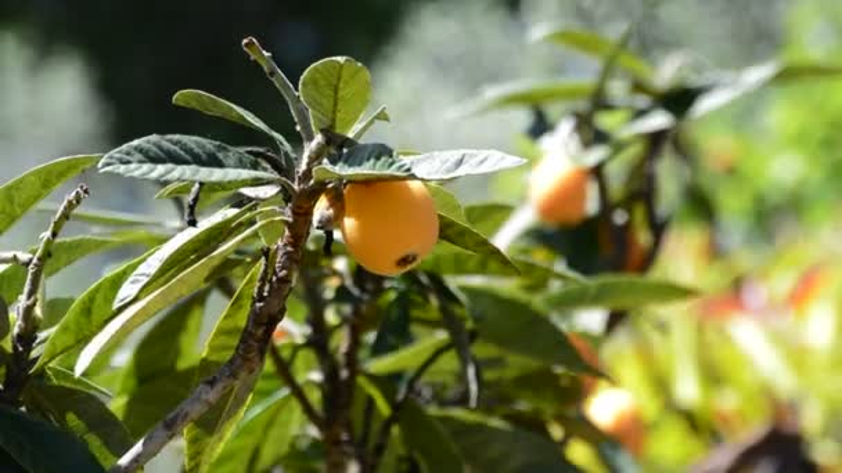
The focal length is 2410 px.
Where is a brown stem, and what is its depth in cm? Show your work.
Position in the image: (295, 387)
Endpoints: (269, 345), (321, 430)
Apparent span = sqrt((321 - 269)^2 + (430 - 345)^2) = 100 px
Actual span ≈ 5.0 cm
Depth = focal length * actual span / apparent span = 2410 * 5.0 / 100 = 120.5 cm
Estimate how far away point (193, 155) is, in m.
0.928
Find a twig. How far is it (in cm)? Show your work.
Position in the image: (403, 399)
Endpoints: (374, 464), (448, 342)
Apparent span = sqrt((448 - 374)^2 + (464 - 342)^2) = 143 px
Actual span ≈ 7.4 cm
Depth = focal length * actual span / apparent span = 2410 * 7.4 / 143 = 124.7 cm
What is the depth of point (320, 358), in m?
1.267
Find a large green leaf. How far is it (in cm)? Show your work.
Position in the image: (413, 165)
Endpoints: (316, 168), (524, 162)
Apparent span = sqrt((524 - 316)^2 + (168 - 162)^2) = 208 px
Actual span ≈ 7.9 cm
Depth = focal length * actual span / apparent span = 2410 * 7.9 / 208 = 91.5 cm
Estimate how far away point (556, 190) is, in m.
1.608
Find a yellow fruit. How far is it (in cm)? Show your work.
Position in the image: (389, 224)
Endpoints: (345, 208), (435, 241)
Apparent span = sqrt((435 - 345)^2 + (241 - 208)^2) = 96 px
Actual span ≈ 3.8 cm
Depth = focal length * actual span / apparent span = 2410 * 3.8 / 96 = 95.4 cm
